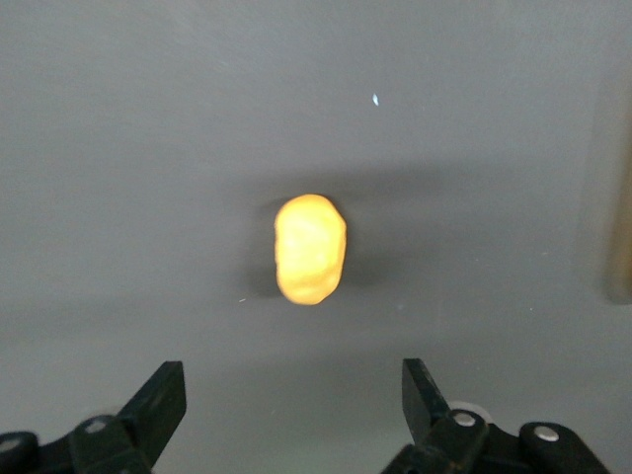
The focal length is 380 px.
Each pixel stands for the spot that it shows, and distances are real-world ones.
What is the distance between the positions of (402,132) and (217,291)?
0.738ft

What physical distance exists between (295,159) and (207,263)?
0.413 feet

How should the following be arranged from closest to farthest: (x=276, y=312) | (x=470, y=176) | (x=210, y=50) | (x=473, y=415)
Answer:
(x=473, y=415) → (x=210, y=50) → (x=470, y=176) → (x=276, y=312)

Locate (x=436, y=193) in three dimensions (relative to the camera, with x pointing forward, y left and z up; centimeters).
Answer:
(35.6, -11.0, 4.5)

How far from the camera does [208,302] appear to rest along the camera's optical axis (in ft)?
1.214

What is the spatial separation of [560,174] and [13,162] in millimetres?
482

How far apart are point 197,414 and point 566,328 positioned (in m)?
0.421

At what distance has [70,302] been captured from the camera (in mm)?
355

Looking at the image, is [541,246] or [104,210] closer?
[104,210]

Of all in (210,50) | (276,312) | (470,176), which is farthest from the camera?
(276,312)

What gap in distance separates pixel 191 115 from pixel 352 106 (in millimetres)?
133

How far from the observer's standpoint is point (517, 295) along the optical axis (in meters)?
0.405

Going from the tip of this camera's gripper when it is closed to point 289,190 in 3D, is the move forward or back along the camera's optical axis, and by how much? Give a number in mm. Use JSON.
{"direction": "forward", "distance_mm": 177}

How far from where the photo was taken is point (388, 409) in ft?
1.446

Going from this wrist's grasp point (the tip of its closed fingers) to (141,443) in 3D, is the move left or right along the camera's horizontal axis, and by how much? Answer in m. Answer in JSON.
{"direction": "left", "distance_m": 0.044}

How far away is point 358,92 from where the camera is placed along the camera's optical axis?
0.318 meters

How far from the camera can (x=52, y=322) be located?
1.180ft

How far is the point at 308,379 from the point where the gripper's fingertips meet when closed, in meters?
0.265

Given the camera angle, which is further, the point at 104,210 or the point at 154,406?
the point at 104,210

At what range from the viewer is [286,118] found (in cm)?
32.0

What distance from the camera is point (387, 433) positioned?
17.84 inches

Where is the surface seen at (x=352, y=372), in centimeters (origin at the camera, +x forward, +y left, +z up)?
(41.7, -3.6, -14.3)

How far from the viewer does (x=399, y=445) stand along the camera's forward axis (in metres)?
0.462

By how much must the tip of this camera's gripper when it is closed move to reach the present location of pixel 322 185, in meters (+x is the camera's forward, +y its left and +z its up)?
(0.179, -0.013, 0.112)

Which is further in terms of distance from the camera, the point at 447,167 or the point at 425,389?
the point at 447,167

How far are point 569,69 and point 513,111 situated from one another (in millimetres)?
57

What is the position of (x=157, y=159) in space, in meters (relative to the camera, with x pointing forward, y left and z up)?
(0.320, 0.136, 0.069)
